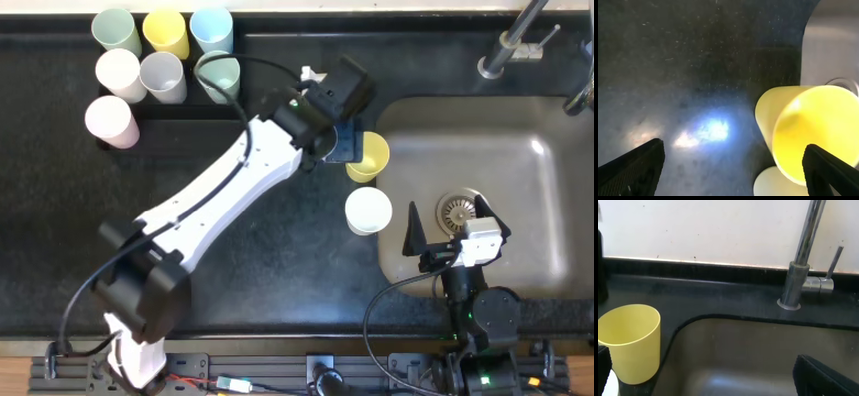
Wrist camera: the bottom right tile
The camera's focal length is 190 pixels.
Quick sanity check: is the tap @ (804, 252) closer than 10 centimetres to the end effector tips?
no

